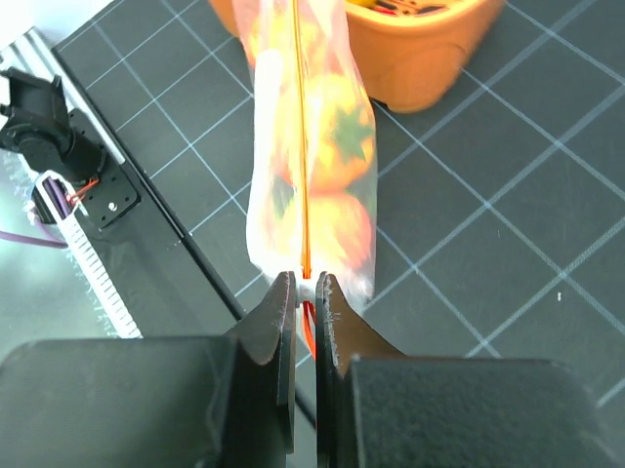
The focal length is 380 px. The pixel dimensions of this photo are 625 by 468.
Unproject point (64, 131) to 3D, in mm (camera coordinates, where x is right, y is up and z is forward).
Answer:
(-287, 118, 436)

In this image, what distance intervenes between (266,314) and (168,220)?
1.435ft

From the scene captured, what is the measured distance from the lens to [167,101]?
0.55 meters

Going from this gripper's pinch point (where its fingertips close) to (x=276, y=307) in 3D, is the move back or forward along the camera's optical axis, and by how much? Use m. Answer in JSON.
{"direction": "back", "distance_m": 0.046}

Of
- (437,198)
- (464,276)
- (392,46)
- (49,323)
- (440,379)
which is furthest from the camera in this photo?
(49,323)

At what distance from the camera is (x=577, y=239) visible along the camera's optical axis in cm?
39.9

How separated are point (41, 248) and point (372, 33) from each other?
0.50 m

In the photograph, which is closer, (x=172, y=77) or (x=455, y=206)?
(x=455, y=206)

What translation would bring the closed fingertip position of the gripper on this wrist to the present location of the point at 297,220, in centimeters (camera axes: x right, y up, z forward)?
(-0.4, 2.3, 0.1)

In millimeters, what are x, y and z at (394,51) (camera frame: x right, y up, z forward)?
(74, 169, 352)

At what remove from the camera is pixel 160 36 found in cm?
58.3

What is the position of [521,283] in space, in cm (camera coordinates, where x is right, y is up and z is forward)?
(21.8, -5.2, 39.8)

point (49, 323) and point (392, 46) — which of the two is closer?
point (392, 46)

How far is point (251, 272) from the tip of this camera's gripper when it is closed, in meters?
0.32

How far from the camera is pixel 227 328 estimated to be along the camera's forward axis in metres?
0.44

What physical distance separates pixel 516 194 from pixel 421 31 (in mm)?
214

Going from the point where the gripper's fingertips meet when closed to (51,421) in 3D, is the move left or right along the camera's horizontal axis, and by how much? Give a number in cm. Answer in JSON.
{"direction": "left", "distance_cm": 1.8}

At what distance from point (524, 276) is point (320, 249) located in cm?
33.4

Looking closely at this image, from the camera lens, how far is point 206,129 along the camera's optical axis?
0.52 meters

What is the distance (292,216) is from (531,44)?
1.565 ft

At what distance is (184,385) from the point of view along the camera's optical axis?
1.33 inches

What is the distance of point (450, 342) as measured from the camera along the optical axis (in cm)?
39.6

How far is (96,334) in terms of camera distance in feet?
1.54

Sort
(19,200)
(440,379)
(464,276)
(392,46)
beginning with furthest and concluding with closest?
(19,200)
(464,276)
(392,46)
(440,379)

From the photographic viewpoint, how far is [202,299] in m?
0.46

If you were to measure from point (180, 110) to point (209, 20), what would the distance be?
0.15m

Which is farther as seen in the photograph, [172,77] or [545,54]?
[172,77]
